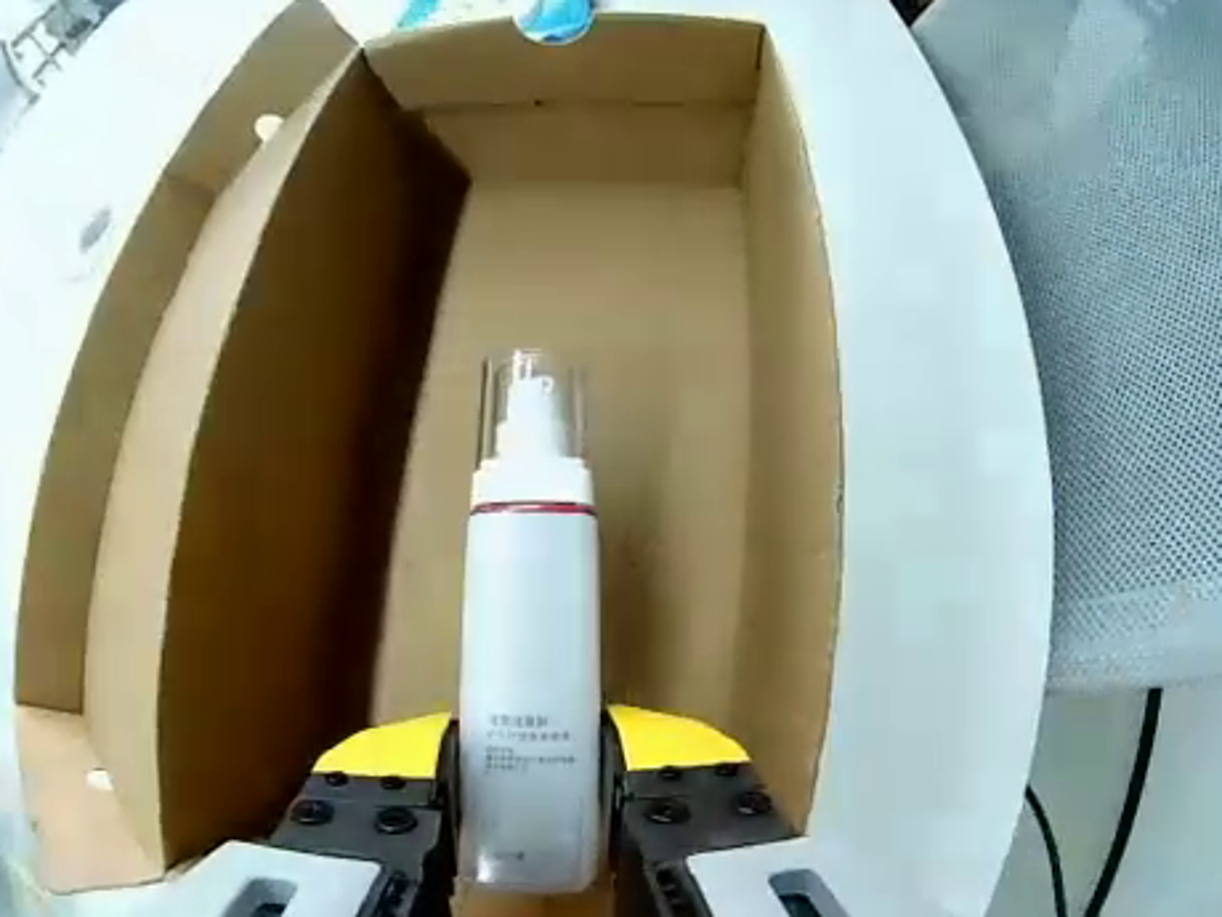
the white spray bottle, width
2.7 centimetres

Estimate the distance from the camera to the open brown cardboard shoe box.
20.8 centimetres

Say the depth of the white spray bottle.
10.5 centimetres

